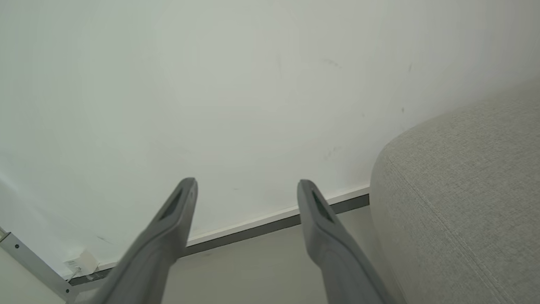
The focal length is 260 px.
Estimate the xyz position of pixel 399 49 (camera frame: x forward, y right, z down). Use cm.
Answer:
(58.8, 27.9, -22.3)

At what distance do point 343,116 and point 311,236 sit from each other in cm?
60.4

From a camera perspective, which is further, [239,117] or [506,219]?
[239,117]

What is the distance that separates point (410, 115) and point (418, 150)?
331 millimetres

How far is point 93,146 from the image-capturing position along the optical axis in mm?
680

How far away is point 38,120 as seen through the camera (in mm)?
643

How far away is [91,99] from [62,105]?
9.0 cm

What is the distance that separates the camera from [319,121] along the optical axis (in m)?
0.659

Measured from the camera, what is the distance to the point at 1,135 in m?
0.660

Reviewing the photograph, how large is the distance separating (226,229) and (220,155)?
273 millimetres

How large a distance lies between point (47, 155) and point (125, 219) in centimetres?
30.3

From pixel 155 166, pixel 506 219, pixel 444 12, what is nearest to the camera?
pixel 506 219

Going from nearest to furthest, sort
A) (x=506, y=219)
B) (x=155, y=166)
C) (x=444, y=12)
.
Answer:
1. (x=506, y=219)
2. (x=444, y=12)
3. (x=155, y=166)

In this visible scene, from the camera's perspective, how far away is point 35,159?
69.6 cm

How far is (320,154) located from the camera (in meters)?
0.701

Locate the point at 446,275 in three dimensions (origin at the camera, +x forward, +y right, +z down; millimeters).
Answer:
(250, 174, 122)

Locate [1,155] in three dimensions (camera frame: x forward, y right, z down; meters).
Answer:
(0.690, -0.832, 0.008)

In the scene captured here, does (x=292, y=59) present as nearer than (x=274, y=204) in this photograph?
Yes

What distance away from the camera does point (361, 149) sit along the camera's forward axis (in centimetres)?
69.6

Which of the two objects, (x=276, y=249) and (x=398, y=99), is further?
(x=276, y=249)

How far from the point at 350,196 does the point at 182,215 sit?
0.723 metres

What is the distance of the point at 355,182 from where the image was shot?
74.4 centimetres

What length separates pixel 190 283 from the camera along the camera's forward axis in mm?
762
